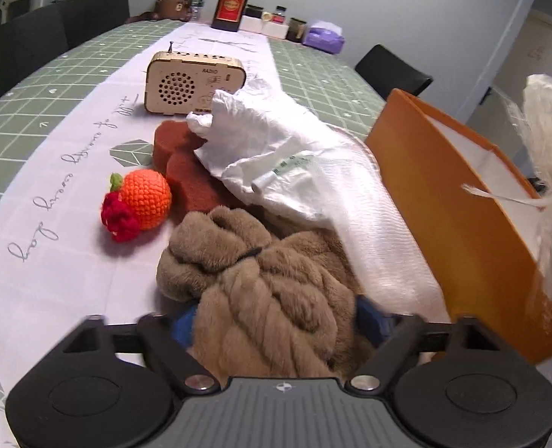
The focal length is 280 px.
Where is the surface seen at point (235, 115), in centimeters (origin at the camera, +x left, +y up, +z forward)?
(2.7, 7.1, 17.4)

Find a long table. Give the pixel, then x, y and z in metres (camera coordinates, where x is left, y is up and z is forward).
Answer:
(74, 76), at (0.328, 0.243, 0.323)

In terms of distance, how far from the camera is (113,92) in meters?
0.31

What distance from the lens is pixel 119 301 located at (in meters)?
0.15

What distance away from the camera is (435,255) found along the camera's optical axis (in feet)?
0.63

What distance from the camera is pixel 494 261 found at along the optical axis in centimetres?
14.0

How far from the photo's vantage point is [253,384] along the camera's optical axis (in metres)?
0.06

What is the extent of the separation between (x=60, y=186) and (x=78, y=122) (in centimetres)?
11.3

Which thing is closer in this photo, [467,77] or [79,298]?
[79,298]

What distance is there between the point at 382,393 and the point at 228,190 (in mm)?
155

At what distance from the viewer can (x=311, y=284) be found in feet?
0.41

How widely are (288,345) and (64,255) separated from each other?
158 millimetres

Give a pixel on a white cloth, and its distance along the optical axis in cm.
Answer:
(380, 227), 15.7 cm

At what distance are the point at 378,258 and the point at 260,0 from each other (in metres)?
1.10

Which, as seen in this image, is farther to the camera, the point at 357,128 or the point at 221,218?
the point at 357,128

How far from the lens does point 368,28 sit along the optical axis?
3.019ft

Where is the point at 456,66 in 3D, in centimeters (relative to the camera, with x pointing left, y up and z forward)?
(-88.8, 79.5, 102.6)

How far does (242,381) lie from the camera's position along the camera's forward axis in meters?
0.06

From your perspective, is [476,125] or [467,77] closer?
[467,77]
